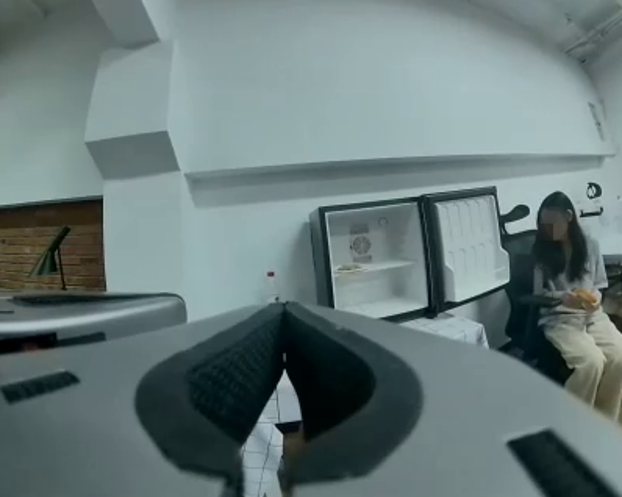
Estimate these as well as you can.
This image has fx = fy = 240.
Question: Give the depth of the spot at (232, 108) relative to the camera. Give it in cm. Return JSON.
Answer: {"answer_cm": 92.7}

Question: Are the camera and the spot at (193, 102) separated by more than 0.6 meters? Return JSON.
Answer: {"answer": true}

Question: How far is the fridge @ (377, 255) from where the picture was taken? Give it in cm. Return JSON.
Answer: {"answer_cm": 107.1}

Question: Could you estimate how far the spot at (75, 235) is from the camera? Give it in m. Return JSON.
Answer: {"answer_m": 0.939}

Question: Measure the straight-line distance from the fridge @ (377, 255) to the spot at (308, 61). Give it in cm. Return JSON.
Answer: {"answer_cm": 105.0}

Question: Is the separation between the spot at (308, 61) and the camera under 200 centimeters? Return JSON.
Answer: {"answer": true}

